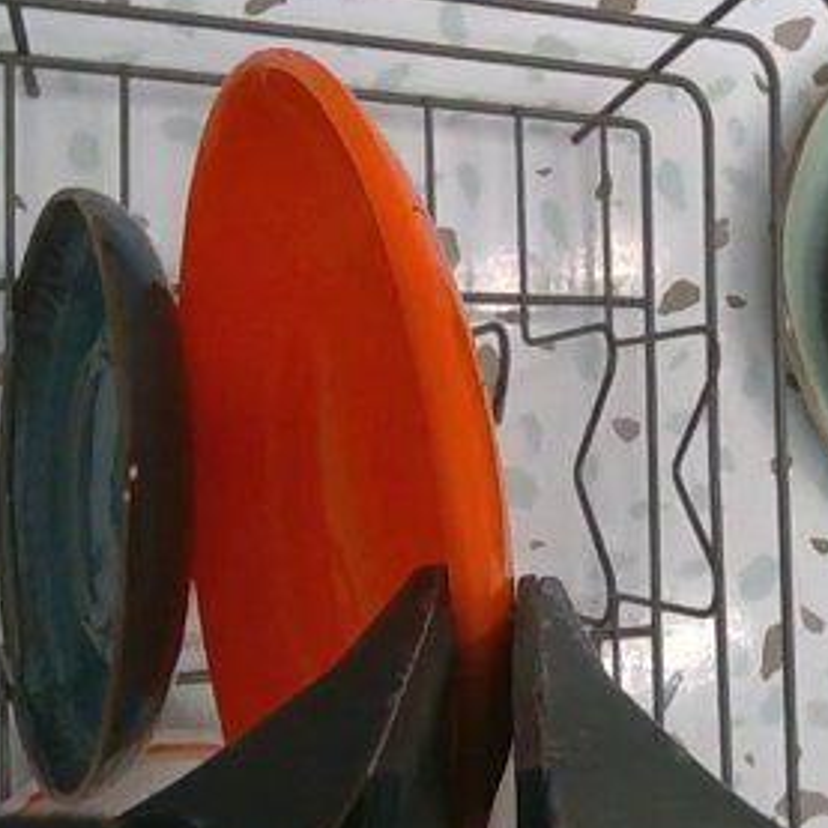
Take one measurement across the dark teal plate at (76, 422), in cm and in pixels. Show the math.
True span: about 12.2 cm
Edges: (95, 195), (95, 787)
Apparent span = 787 - 195 = 592 px
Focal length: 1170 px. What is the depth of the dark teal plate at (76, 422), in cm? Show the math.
Depth = focal length * true span / apparent span = 1170 * 12.2 / 592 = 24.1 cm
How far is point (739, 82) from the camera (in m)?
0.437
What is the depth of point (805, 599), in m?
0.436
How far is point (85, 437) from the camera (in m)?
0.257
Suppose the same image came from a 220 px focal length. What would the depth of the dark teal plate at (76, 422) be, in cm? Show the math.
Depth = focal length * true span / apparent span = 220 * 12.2 / 592 = 4.5 cm
